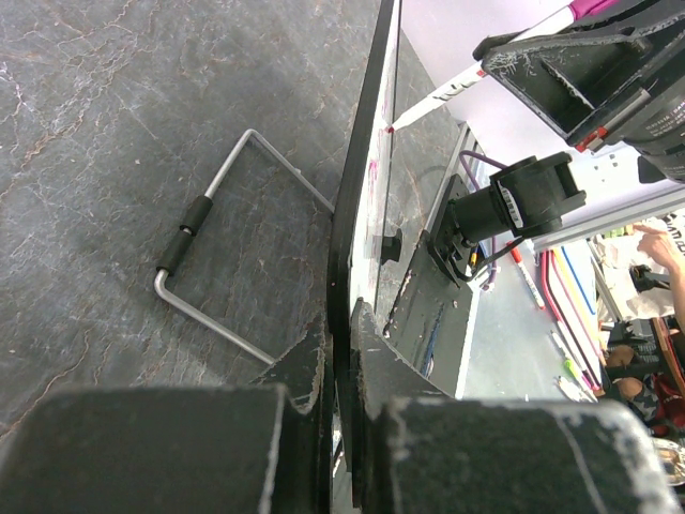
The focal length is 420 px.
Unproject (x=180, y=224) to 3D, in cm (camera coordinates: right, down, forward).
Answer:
(-9.6, -1.9, 23.9)

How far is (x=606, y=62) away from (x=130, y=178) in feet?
0.95

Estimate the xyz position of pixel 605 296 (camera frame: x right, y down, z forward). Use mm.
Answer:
(868, 129, 1410)

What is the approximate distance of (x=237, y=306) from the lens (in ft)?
0.85

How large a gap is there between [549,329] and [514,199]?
16.19 inches

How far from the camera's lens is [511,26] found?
2.149ft

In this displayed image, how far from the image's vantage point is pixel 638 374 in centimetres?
350.4

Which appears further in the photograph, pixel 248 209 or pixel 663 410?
pixel 663 410

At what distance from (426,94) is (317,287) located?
1.549ft

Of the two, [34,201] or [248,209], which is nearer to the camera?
[34,201]

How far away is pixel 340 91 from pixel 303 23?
79 mm

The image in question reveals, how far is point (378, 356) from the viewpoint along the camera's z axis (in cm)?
9.3

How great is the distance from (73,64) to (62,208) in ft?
0.29

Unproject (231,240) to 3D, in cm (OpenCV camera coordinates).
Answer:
(-7.6, -1.1, 27.1)

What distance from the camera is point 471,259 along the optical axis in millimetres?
574

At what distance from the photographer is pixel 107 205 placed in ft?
0.71

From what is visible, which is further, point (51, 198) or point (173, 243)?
point (173, 243)

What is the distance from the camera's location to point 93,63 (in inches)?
9.30

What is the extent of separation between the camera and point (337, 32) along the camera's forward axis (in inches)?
19.34

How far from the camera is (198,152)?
10.78 inches

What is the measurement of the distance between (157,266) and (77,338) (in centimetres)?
5.2

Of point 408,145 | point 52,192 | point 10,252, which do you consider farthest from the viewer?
point 408,145

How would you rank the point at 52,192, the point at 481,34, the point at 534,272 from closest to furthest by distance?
the point at 52,192, the point at 481,34, the point at 534,272
